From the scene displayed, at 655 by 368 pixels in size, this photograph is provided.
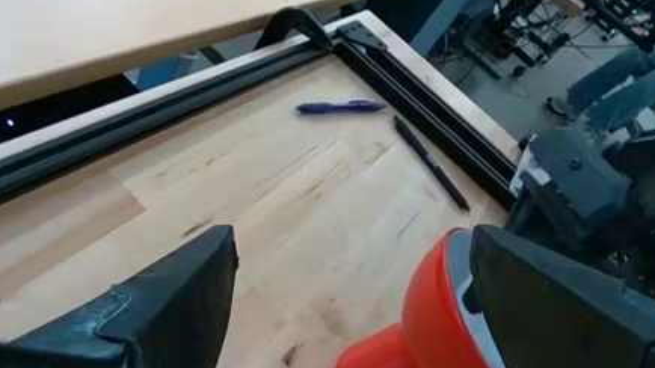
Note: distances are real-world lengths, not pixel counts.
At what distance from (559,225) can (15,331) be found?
0.29m

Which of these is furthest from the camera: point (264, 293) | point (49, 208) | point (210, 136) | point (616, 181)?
point (210, 136)

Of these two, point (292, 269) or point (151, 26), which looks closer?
point (292, 269)

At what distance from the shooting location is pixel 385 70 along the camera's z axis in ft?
2.20

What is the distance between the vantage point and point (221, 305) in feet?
0.31

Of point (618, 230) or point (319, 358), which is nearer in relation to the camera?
point (618, 230)

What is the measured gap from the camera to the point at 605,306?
7.0 cm

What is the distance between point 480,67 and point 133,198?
3.01 meters

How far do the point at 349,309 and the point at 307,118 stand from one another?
0.22 m

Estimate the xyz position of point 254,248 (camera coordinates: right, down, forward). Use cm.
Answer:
(-5.9, 5.1, 39.2)

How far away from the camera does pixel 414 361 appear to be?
27.4cm

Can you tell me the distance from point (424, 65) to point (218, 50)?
33.5 centimetres

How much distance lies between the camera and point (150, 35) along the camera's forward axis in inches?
18.22

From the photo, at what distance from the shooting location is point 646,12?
2070 millimetres

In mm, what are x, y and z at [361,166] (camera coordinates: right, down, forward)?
(36, -19, 526)

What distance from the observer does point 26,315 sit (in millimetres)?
281

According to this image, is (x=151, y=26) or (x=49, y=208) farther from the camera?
(x=151, y=26)

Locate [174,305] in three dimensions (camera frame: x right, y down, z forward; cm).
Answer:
(-2.2, 1.8, 7.1)

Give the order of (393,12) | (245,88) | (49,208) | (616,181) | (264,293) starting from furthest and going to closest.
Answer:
(393,12)
(245,88)
(264,293)
(49,208)
(616,181)

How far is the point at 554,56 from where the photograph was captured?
3.51 m

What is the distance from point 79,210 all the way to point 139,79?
0.628ft

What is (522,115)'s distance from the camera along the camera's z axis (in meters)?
2.94

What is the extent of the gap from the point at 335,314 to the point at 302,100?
0.825 feet
